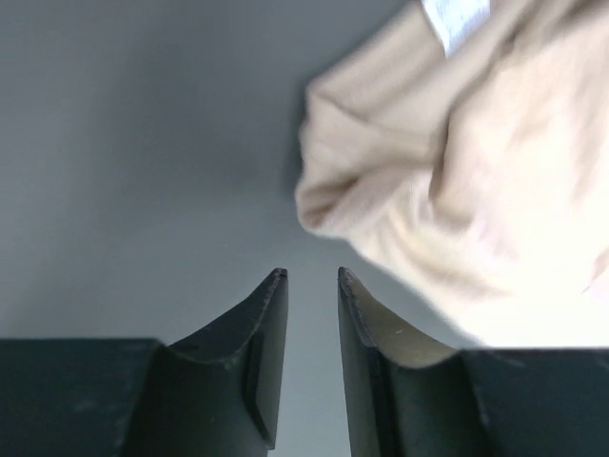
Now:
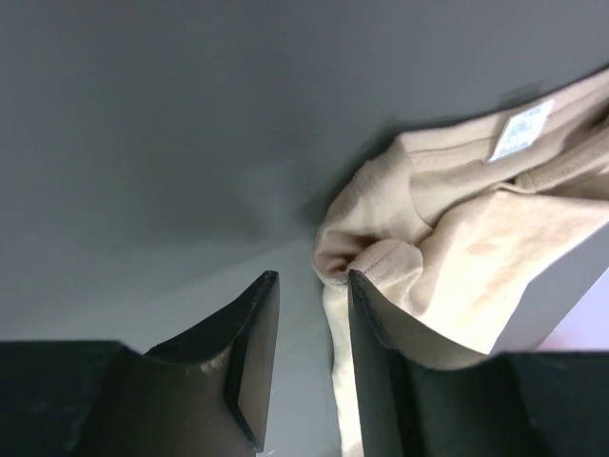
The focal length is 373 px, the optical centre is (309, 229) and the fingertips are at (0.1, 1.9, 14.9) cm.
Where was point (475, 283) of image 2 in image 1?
[557, 169]
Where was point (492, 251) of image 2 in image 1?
[548, 125]
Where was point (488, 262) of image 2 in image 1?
[553, 137]
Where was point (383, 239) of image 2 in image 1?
[368, 178]
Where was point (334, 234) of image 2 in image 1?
[309, 193]
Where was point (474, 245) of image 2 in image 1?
[518, 130]
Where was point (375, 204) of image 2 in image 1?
[327, 154]
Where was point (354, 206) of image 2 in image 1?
[307, 166]
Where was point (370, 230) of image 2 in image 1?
[349, 176]
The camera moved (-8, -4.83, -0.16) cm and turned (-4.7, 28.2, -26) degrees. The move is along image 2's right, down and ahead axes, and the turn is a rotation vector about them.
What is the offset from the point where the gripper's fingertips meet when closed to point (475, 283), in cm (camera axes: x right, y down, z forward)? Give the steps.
Same point in image 1: (557, 169)
Lens distortion: small
Without the rotation = (557, 169) rotated by (4.7, -28.2, 26) degrees = (357, 210)
Shift in x = 357 - 475 = -118 px
Pixels from centre = 357 - 309 = 48 px
Depth = (focal length * move right - pixels from centre * move ahead) / shift = (373 * (-8) - 48 * (-0.16)) / (-118) = (-2984 - (-7.68)) / (-118) = -2976.32 / (-118) = 25.2 cm
Right of the camera = (x - centre x) * depth / focal length = (475 - 309) * 25.2 / 373 = 11.2 cm
Down from the camera = (y - centre y) * depth / focal length = (283 - 229) * 25.2 / 373 = 3.6 cm
From the fingertips = (right, down, depth) - fingertips = (11.2, 3.6, 25.2) - (0.1, 1.9, 14.9) = (11.1, 1.7, 10.3) cm
Between the fingers? no
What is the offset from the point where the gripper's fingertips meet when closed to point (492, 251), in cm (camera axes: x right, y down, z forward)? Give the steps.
Same point in image 1: (548, 125)
Lens distortion: small
Without the rotation = (548, 125) rotated by (4.7, -28.2, 26) degrees = (368, 174)
Shift in x = 368 - 492 = -124 px
Pixels from centre = 368 - 309 = 59 px
Depth = (focal length * move right - pixels from centre * move ahead) / shift = (373 * (-8) - 59 * (-0.16)) / (-124) = (-2984 - (-9.44)) / (-124) = -2974.56 / (-124) = 24.0 cm
Right of the camera ~ 11.9 cm
Down from the camera ~ 1.5 cm
From the fingertips = (right, down, depth) - fingertips = (11.9, 1.5, 24.0) - (0.1, 1.9, 14.9) = (11.8, -0.4, 9.1) cm
Between the fingers? no
